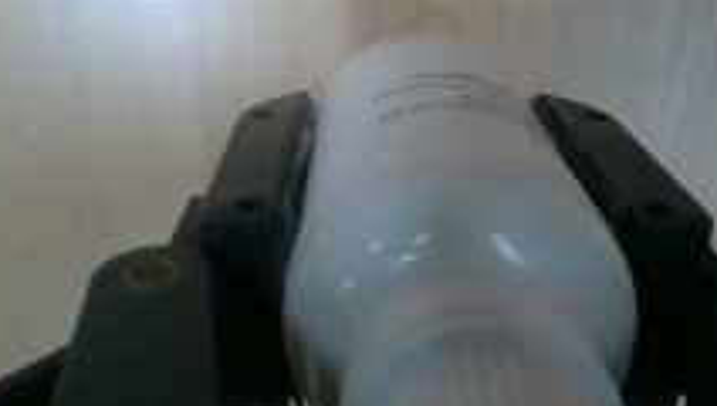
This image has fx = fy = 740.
Q1. The white bottle at (454, 228) — depth? Answer in a sentence.
A1. From the lens, the white bottle at (454, 228) is about 70 mm away.

Q2. The surface at (153, 69): more than 60 mm from the lens or not? Answer yes or no.
A2. Yes

Q3. how far away is the surface at (343, 1) from the camera in this shot
Answer in a sentence.
A3. The surface at (343, 1) is at a depth of 132 mm.

Q4. Find the depth of the surface at (322, 28). Answer in a sentence.
A4. The surface at (322, 28) appears at a camera distance of 135 mm.

